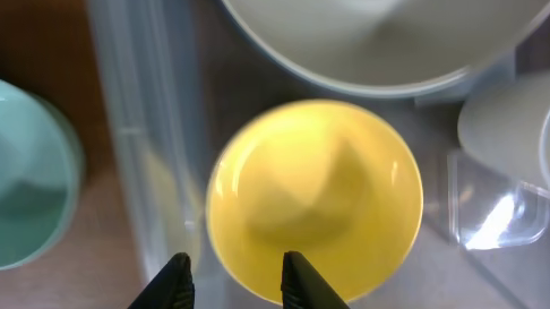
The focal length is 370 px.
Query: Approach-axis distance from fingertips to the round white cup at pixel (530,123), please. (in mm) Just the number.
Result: 98
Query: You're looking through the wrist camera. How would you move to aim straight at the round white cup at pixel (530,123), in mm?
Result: right: 146 and up: 0
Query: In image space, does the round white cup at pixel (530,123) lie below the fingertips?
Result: no
